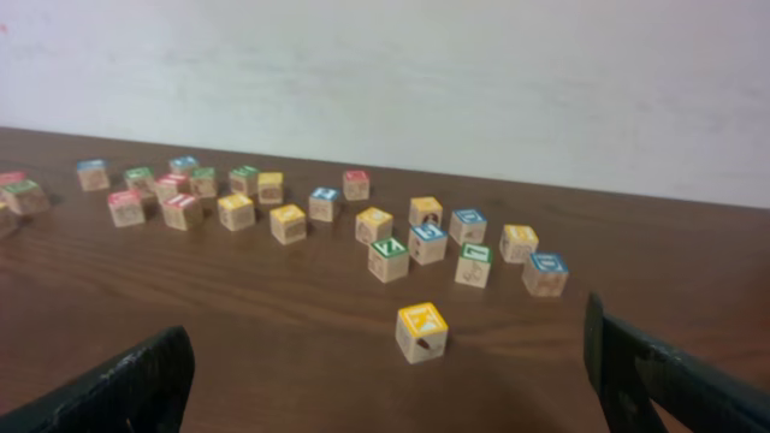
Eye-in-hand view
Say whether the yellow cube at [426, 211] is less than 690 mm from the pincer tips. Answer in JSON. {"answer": true}
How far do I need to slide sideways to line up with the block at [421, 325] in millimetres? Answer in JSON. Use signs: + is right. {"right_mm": 30}
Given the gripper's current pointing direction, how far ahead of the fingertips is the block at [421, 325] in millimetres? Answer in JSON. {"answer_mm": 164}
